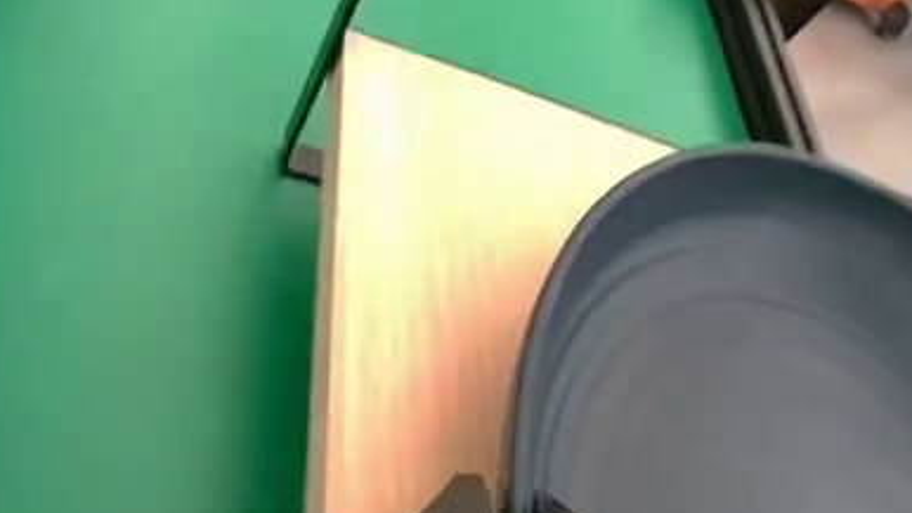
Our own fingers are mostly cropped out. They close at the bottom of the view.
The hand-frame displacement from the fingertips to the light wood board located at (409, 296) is 1.3 centimetres left, 1.7 centimetres up and 4.8 centimetres forward.
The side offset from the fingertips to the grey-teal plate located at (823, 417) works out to 7.8 centimetres right.
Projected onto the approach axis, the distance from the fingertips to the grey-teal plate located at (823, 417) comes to 5.9 centimetres.
